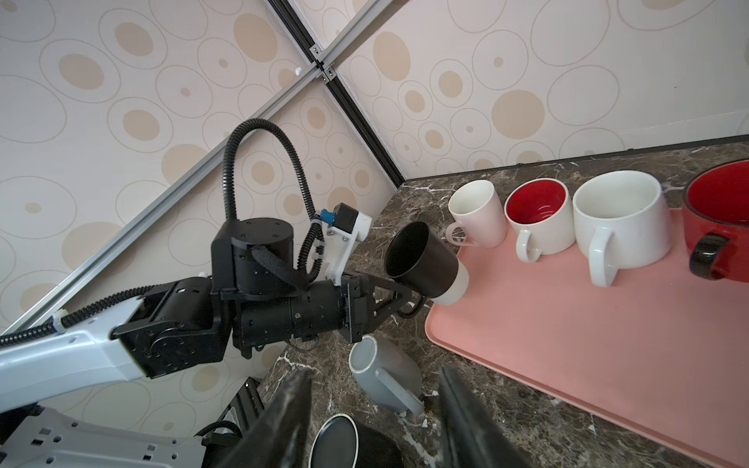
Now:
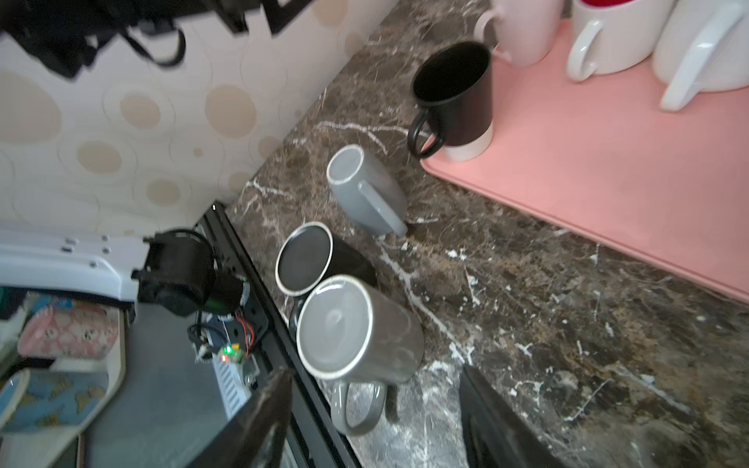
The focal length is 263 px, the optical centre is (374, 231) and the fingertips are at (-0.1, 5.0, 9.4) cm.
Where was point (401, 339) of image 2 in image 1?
out of view
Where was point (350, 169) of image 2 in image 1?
[367, 359]
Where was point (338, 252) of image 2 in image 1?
[363, 442]
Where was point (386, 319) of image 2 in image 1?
out of view
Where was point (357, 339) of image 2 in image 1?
out of view
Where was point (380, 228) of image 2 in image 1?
[399, 407]
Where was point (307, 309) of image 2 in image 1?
out of view
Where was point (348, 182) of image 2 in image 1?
[367, 371]
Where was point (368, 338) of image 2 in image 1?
out of view
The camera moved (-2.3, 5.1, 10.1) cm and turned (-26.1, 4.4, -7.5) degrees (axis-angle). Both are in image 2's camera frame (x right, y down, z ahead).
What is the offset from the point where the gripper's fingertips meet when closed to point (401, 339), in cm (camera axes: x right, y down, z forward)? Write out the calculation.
Same point in image 1: out of view, so can't triangulate
Depth ≈ 23.2 cm
Right of the camera ≈ 2.4 cm
Down from the camera ≈ 8.9 cm
From the fingertips = (right, down, depth) - fingertips = (2.4, 8.9, 23.2) - (-0.1, 5.0, 9.4) = (2.5, 3.9, 13.8) cm
Between the fingers? no
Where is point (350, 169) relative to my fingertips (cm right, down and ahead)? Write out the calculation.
Same point in image 1: (367, 359)
Lens distortion: small, but non-square pixels can throw off triangulation
Depth ≈ 30.0 cm
Right of the camera ≈ -2.7 cm
Down from the camera ≈ -6.7 cm
From the fingertips = (right, down, depth) - fingertips = (-2.7, -6.7, 30.0) - (-0.1, 5.0, 9.4) = (-2.6, -11.7, 20.6) cm
Between the fingers? no
